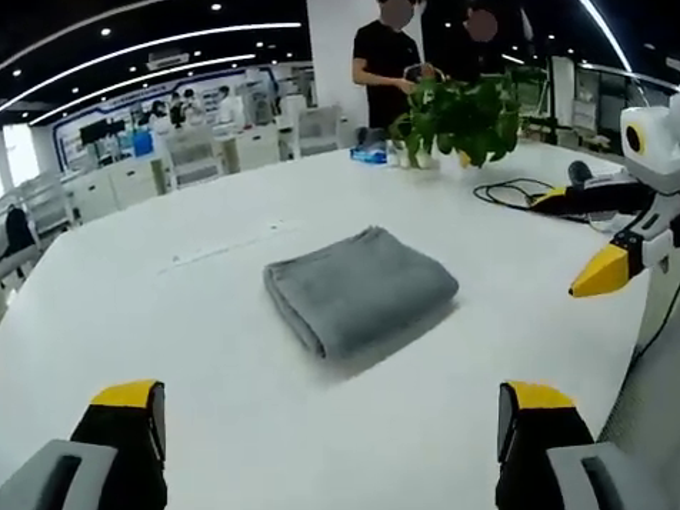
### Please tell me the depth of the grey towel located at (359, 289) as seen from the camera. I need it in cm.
33.1 centimetres

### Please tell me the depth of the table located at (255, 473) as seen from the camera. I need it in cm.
18.0 centimetres

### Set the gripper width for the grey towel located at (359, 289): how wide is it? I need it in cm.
19.6 centimetres

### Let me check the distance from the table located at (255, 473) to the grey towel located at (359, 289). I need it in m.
0.217 metres

